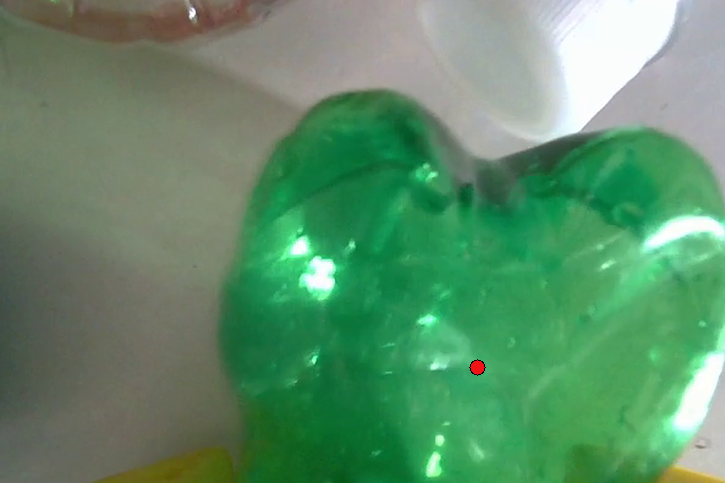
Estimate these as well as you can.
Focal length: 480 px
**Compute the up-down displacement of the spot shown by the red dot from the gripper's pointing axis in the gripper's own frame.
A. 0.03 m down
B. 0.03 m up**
B

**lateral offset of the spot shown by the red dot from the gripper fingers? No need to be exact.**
0.01 m right

